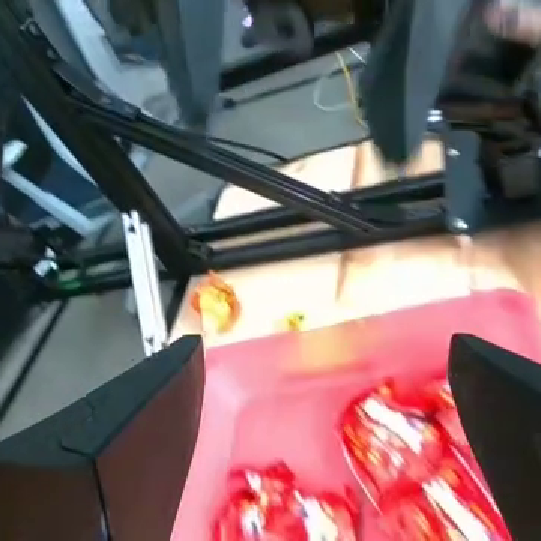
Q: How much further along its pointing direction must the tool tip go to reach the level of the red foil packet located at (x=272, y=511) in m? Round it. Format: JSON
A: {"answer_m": 0.15}
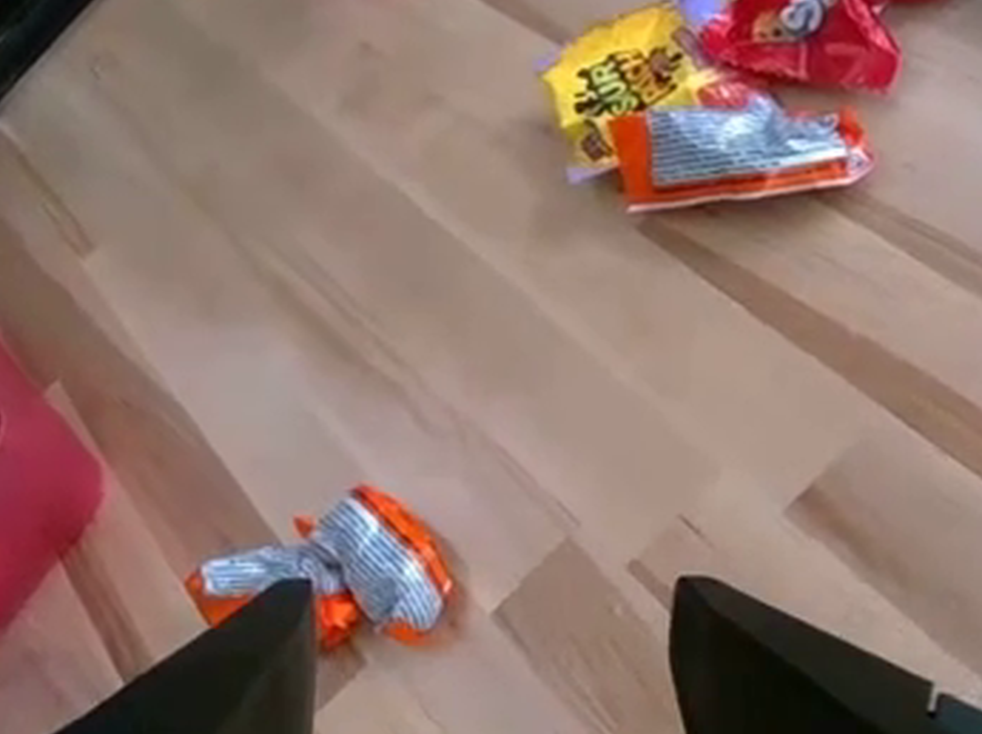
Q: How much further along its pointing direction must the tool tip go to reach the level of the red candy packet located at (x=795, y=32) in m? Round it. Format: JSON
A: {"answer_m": 0.25}
